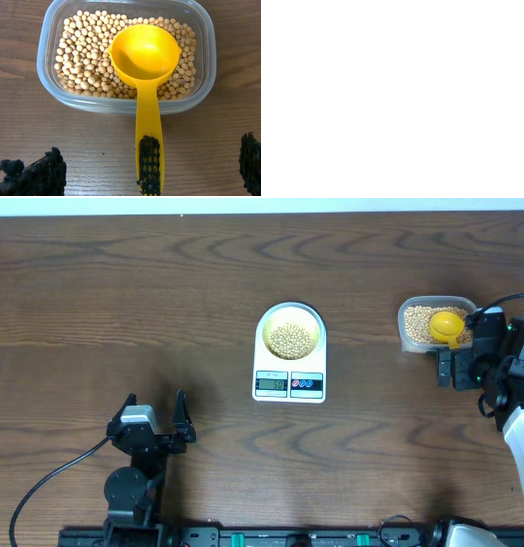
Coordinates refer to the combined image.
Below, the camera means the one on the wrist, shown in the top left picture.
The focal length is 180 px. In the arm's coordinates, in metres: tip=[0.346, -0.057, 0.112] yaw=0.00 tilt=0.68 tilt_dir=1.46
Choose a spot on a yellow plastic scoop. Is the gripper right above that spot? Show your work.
Yellow plastic scoop: pixel (144, 52)
Spot straight below the gripper: (140, 155)
Offset right in the picture ≈ 0.005 m
Offset up in the picture ≈ 0.103 m
Picture right, in the arm's axes = (cos(yaw), sin(yaw)) = (cos(0.00), sin(0.00)) = (1.000, 0.000)
Picture up, in the arm's axes = (-sin(yaw), cos(yaw)) = (0.000, 1.000)
Move = offset right * picture right + offset up * picture up = 0.005 * (1.000, 0.000) + 0.103 * (0.000, 1.000) = (0.005, 0.103) m
New position = tip + move = (0.346, -0.057) + (0.005, 0.103) = (0.351, 0.046) m
Distance to move = sqrt(0.005^2 + 0.103^2) = 0.103 m
Lined up (within 0.02 m)? 0.103 >= 0.02, so no
